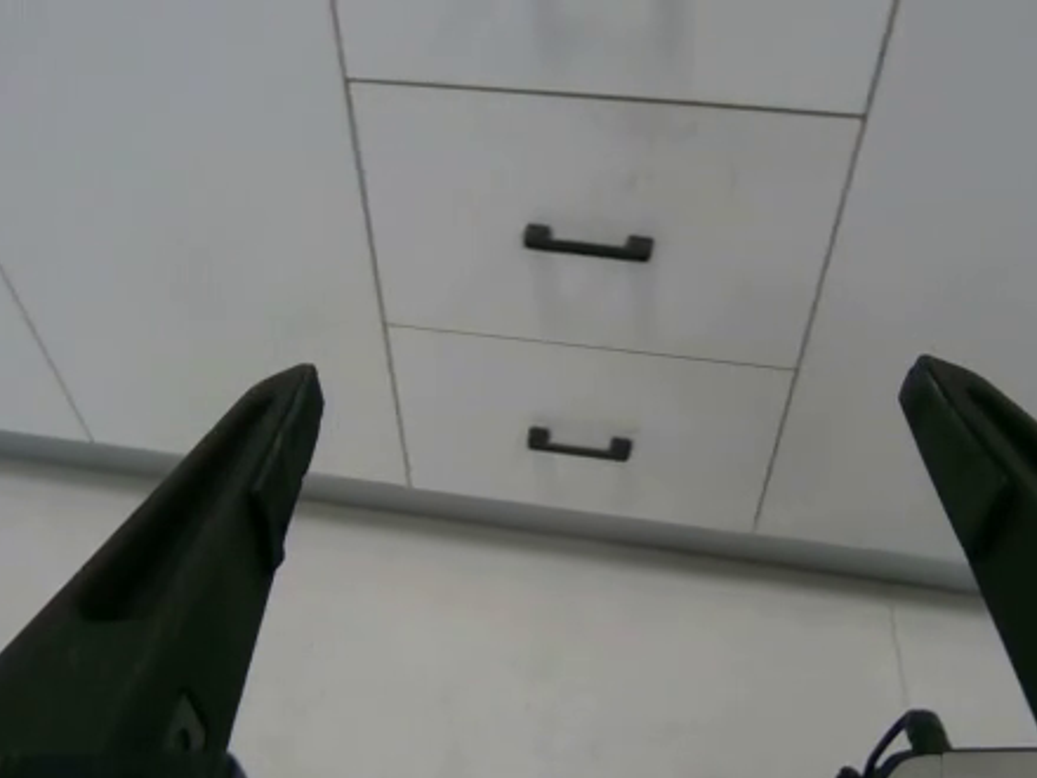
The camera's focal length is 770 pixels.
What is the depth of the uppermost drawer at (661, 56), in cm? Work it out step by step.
Real span ≈ 37.1 cm
Endpoints: (347, 56), (875, 56)
Span in the image = 875 - 347 = 528 px
Depth = focal length · real span / span in the image = 770 · 37.1 / 528 = 54.1 cm
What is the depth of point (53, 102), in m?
0.64
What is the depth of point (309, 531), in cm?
93.0
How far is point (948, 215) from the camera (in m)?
0.56
